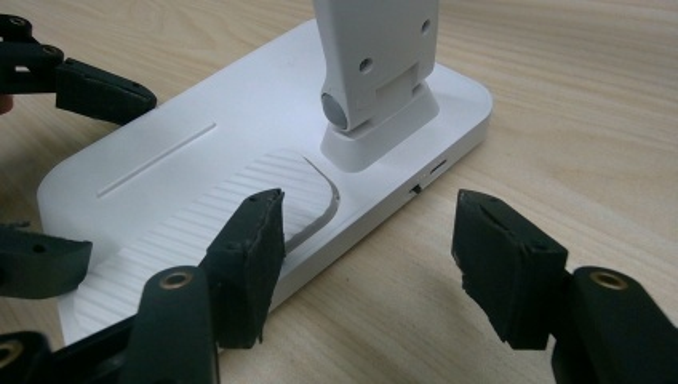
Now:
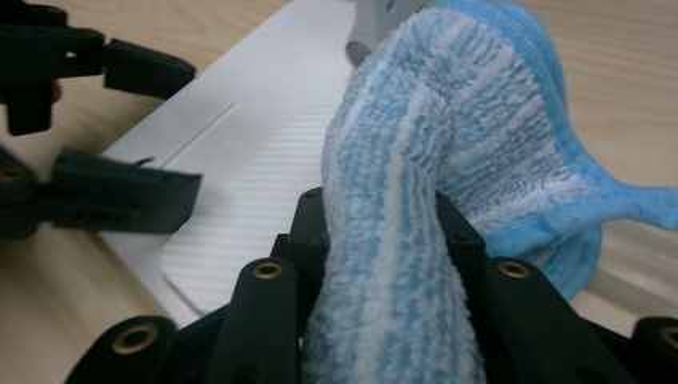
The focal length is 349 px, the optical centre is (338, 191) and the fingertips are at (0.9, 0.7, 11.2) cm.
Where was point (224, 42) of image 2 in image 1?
[230, 59]
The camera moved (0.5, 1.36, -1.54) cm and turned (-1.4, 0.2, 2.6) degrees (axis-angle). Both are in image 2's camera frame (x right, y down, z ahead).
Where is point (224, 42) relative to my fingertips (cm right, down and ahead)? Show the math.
In image 1: (230, 59)
Lens distortion: small
Corrected for the turn = (230, 59) rotated by (1.4, -0.2, -2.6) degrees = (221, 54)
Disparity in y = 54 - 42 = 12 px
Pixels from centre = 54 - 191 = -137 px
Depth = (focal length × move down - pixels from centre × move ahead) / disparity = (349 × 1.36 - (-137) × (-1.54)) / 12 = (474.64 - 210.98) / 12 = 263.66 / 12 = 22.0 cm
Right of the camera = (x - centre x) × depth / focal length = (224 - 338) × 22.0 / 349 = -7.2 cm
Down from the camera = (y - centre y) × depth / focal length = (42 - 191) × 22.0 / 349 = -9.4 cm
From the fingertips = (right, down, depth) - fingertips = (-7.2, -9.4, 22.0) - (0.9, 0.7, 11.2) = (-8.1, -10.1, 10.8) cm
Is that point where the fingertips would close? no
